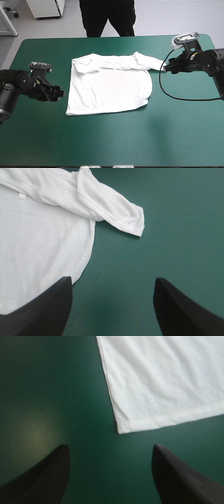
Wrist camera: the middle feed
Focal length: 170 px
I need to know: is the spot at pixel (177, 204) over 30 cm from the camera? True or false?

True

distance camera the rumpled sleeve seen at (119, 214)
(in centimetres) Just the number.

37.5

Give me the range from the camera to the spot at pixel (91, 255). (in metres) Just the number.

0.369

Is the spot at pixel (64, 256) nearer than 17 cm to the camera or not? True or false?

False

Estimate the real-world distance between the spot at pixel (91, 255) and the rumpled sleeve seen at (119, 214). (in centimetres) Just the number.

10.8

